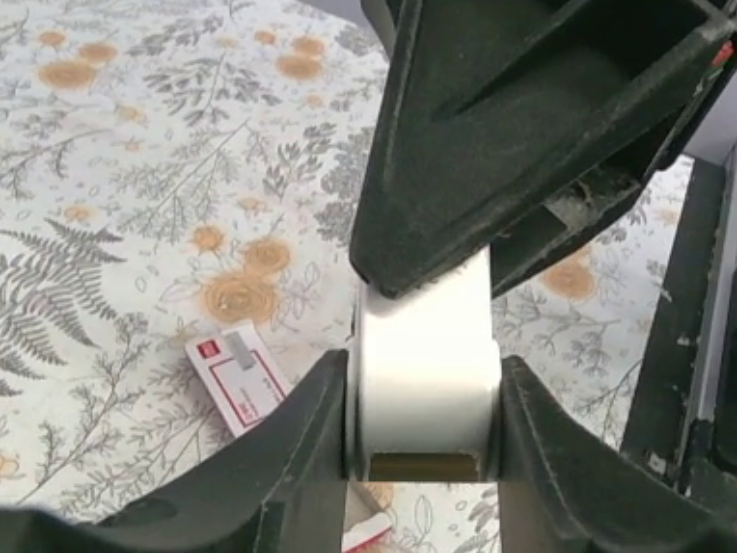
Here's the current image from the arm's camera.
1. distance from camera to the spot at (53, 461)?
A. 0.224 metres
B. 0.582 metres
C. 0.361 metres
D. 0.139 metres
C
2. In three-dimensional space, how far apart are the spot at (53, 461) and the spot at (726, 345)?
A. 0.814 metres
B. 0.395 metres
B
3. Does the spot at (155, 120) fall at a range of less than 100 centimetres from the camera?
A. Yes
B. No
A
